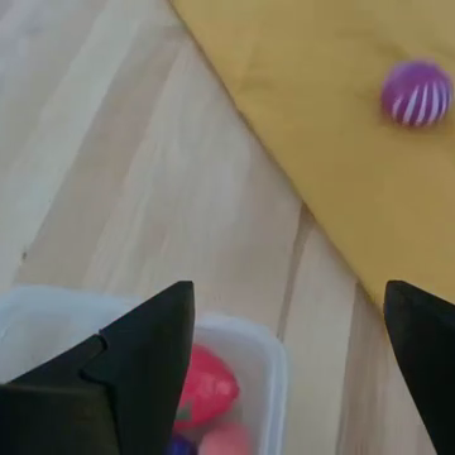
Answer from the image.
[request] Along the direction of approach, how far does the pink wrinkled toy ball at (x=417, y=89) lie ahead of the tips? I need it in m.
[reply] 0.235m in the pointing direction.
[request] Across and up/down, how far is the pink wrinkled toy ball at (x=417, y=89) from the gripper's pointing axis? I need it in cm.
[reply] Move the gripper 11.3cm to the right and 5.1cm up.
